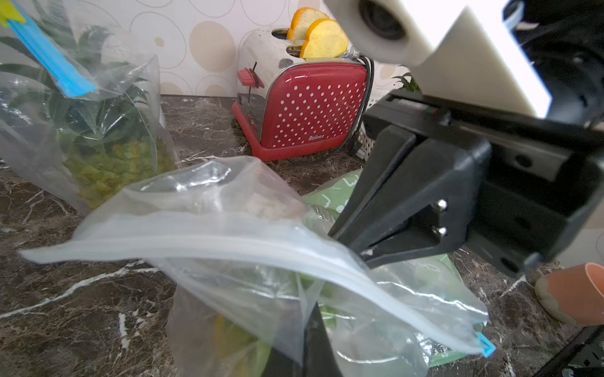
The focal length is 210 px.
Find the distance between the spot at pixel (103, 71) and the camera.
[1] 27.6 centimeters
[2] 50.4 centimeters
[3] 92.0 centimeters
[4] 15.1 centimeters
4
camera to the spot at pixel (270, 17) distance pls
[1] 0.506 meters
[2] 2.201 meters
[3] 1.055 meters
1
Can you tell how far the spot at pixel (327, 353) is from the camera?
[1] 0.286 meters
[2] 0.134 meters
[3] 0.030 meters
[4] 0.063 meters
4
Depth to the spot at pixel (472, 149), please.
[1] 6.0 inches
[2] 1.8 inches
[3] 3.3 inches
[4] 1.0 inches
3
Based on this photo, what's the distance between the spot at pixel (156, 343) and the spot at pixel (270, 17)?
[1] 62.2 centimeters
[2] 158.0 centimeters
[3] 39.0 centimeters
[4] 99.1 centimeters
1
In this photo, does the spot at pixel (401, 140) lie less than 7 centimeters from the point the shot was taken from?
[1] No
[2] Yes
1
